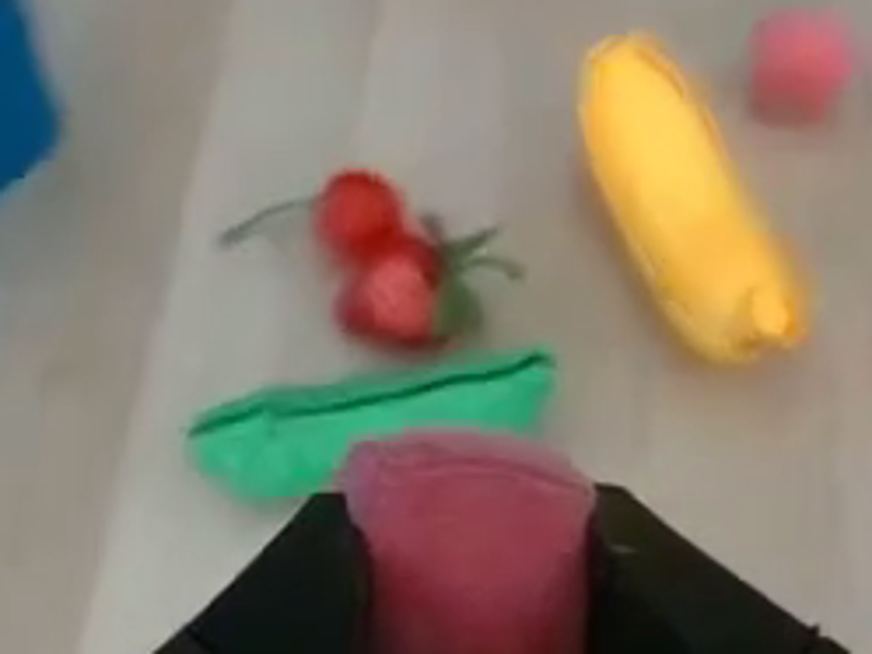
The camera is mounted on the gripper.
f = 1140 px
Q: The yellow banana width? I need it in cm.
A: Approximately 3 cm
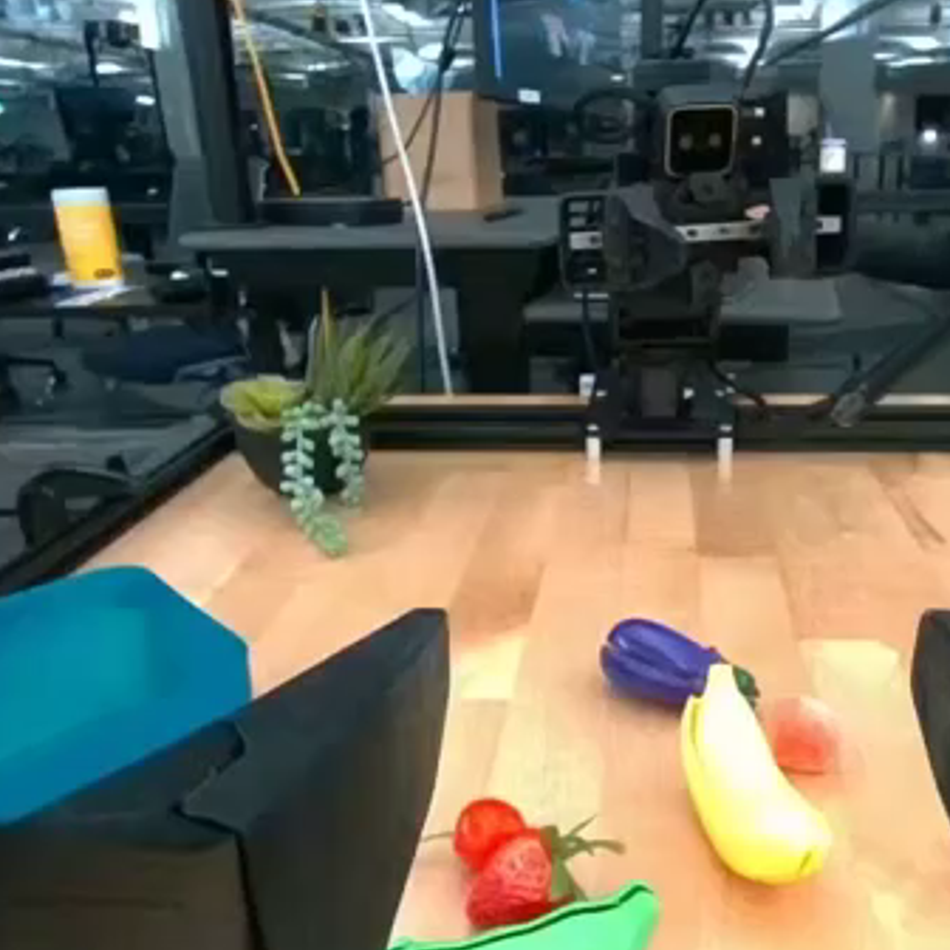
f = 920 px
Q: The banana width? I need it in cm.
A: Approximately 3 cm
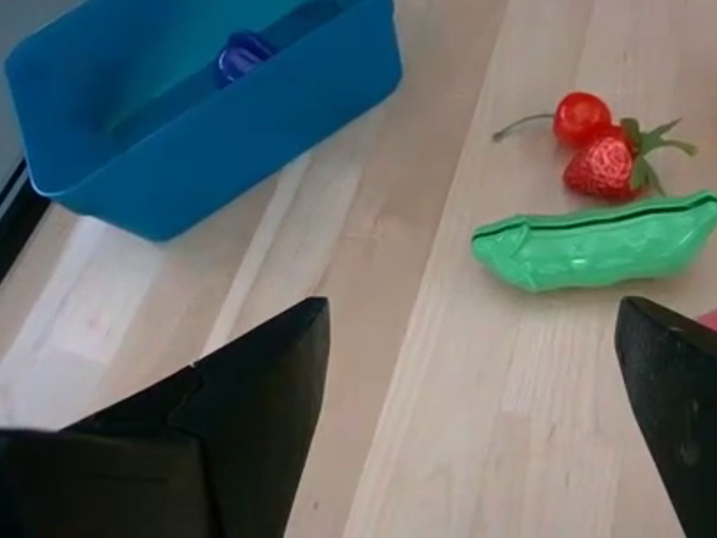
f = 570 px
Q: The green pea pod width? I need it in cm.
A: Approximately 3 cm
